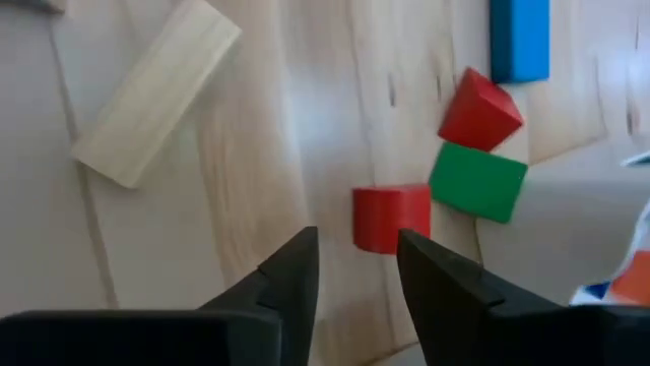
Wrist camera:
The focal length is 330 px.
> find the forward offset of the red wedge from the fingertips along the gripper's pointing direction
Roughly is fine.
6 cm.
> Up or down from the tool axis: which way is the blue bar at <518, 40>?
Up.
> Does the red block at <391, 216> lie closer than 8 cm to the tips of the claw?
Yes.
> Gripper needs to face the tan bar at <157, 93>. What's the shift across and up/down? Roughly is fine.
8 cm left / 4 cm up.
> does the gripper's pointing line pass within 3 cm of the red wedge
No.
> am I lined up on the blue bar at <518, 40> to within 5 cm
No.
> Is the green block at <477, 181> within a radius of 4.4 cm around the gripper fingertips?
No.
